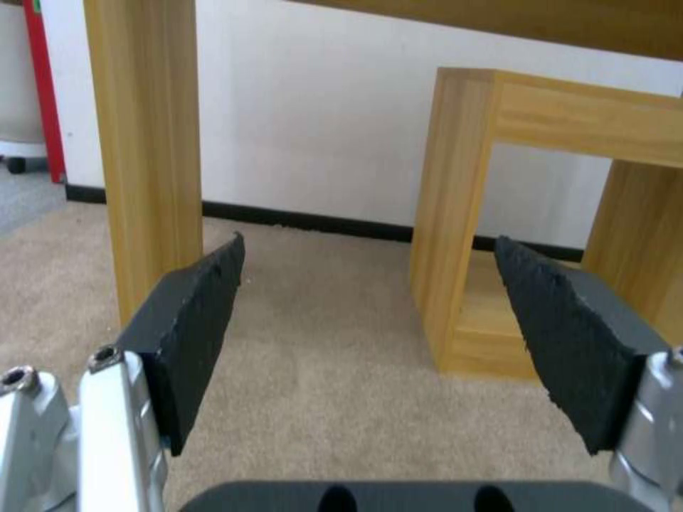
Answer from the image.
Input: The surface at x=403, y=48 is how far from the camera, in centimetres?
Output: Roughly 113.4cm.
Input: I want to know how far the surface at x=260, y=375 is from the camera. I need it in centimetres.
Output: I'd say 69.1cm.
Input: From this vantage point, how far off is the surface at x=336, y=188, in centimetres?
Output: I'd estimate 125.1cm.
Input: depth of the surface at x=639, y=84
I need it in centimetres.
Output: Looks like 117.1cm.
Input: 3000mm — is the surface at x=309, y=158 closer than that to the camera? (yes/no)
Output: yes
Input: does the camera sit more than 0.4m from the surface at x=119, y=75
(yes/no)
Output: yes
